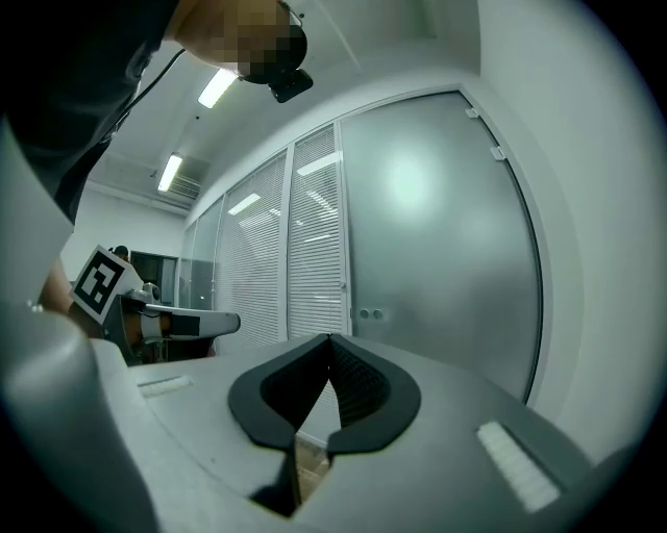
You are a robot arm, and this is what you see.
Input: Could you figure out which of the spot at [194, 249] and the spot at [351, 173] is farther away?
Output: The spot at [194, 249].
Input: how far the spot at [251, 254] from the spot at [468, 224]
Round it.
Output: About 1.38 m.
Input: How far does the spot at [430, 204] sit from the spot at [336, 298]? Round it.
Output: About 0.63 m.
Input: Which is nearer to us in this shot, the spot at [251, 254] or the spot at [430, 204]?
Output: The spot at [430, 204].
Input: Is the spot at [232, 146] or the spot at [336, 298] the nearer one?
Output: The spot at [336, 298].
